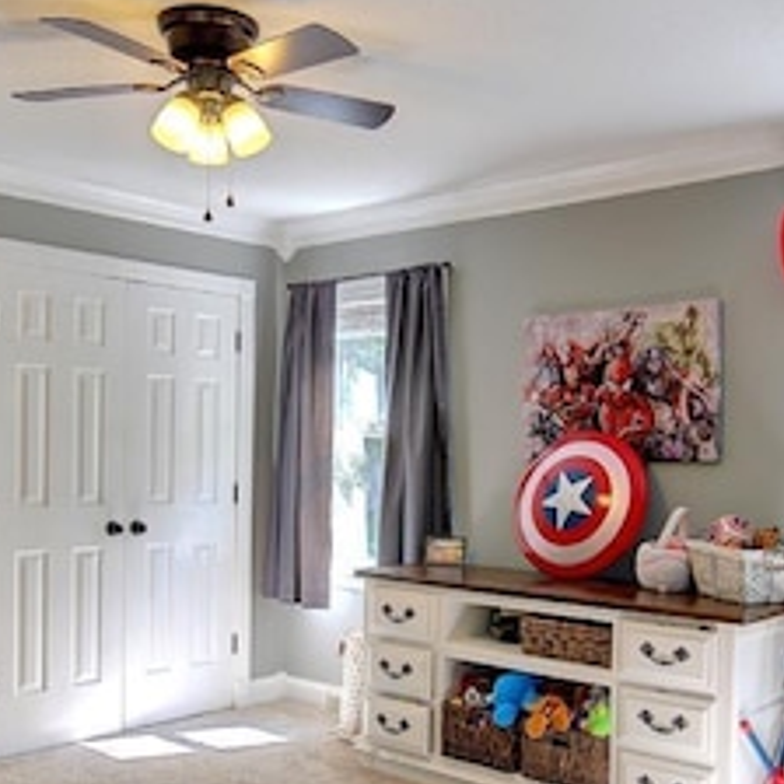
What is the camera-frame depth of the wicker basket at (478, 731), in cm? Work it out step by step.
Edge pixels: (440, 734), (518, 734)
Real span across the view: about 29.9 cm
Apparent span = 518 - 440 = 78 px
Focal length: about 1020 px
Distance from the camera = focal length * real span / apparent span = 1020 * 29.9 / 78 = 391.0 cm
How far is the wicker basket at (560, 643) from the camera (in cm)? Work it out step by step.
Edge pixels: (519, 632), (612, 646)
Real span across the view: about 33.8 cm
Apparent span = sqrt((612 - 519)^2 + (646 - 632)^2) = 94 px
Distance from the camera = focal length * real span / apparent span = 1020 * 33.8 / 94 = 366.8 cm
